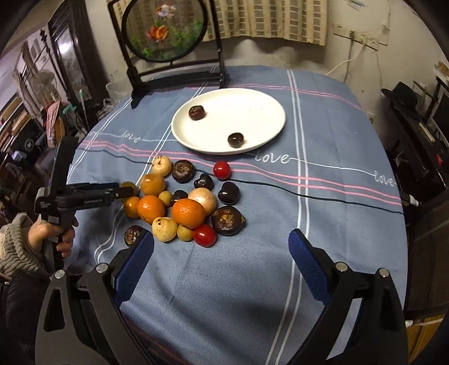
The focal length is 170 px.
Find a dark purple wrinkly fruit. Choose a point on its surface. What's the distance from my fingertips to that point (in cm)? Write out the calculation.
Where the fingertips would meet: at (223, 231), depth ~ 12.9 cm
Dark purple wrinkly fruit: at (228, 221), depth ~ 23.2 cm
Forward = object depth - fingertip depth = 23.2 - 12.9 = 10.3 cm
Right of the fingertips ~ 0.7 cm
Down from the fingertips ~ 1.5 cm
Distance = sqrt(forward**2 + right**2 + down**2) = sqrt(10.3**2 + 0.7**2 + 1.5**2) = 10.4 cm
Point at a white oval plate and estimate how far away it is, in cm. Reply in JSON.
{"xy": [248, 112], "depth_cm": 40.1}
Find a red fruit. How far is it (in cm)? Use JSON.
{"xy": [204, 236], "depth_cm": 22.4}
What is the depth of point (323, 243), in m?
0.202
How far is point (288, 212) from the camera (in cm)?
24.0
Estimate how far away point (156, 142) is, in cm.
38.9
